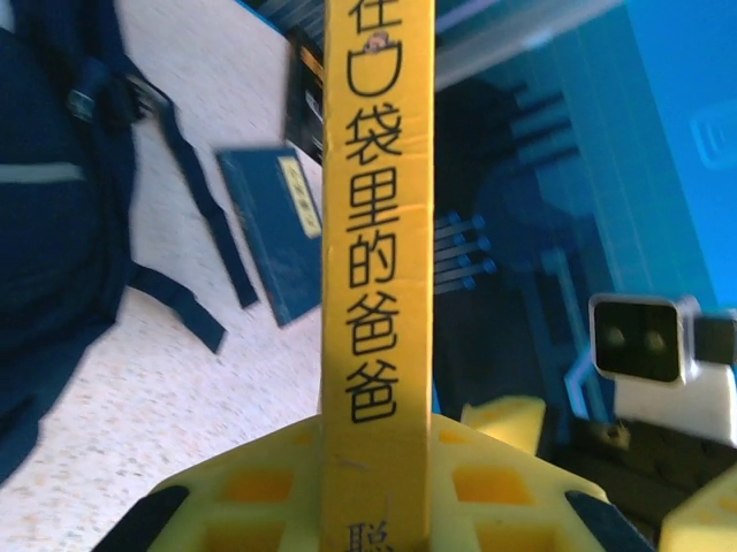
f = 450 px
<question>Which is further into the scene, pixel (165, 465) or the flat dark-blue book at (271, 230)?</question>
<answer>the flat dark-blue book at (271, 230)</answer>
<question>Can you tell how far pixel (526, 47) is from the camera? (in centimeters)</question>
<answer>70.4 cm</answer>
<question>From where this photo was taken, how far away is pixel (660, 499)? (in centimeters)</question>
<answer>19.6 cm</answer>
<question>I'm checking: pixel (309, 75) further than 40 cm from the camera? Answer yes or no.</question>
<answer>yes</answer>
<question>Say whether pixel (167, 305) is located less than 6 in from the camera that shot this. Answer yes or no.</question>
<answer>no</answer>
